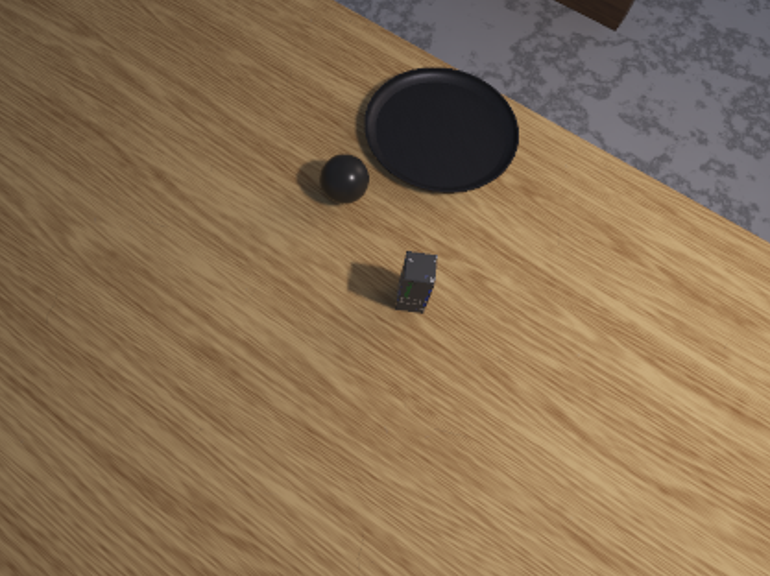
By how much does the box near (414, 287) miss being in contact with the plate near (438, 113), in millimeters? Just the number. 83
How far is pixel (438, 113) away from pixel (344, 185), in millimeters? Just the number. 134
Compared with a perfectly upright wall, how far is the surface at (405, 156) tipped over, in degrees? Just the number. 90
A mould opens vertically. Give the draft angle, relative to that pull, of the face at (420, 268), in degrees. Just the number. 90
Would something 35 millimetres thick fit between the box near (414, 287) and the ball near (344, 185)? yes
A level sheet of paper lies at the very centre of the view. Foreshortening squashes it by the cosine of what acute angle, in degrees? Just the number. 24
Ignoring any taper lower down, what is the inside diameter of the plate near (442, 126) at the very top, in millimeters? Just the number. 132
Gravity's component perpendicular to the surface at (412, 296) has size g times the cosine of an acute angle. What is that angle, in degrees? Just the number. 90
